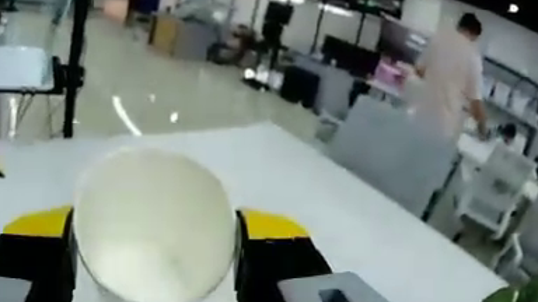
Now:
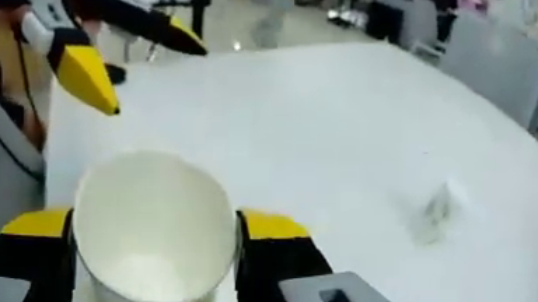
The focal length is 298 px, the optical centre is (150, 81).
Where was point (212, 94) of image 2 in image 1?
[54, 184]
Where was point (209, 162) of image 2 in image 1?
hidden
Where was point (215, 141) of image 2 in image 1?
hidden
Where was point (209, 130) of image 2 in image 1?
hidden
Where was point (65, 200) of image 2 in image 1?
out of view
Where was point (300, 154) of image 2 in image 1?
hidden
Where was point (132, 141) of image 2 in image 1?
out of view
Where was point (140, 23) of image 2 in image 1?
out of view
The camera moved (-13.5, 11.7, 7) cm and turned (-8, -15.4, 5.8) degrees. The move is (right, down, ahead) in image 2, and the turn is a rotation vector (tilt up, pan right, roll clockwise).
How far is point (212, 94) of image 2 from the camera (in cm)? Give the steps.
Match in image 1: (54, 184)
Lens distortion: too large to triangulate
Depth by eye ≈ 54.8 cm
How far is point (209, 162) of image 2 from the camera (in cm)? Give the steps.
Match in image 1: hidden, so can't triangulate
Depth by eye ≈ 37.8 cm
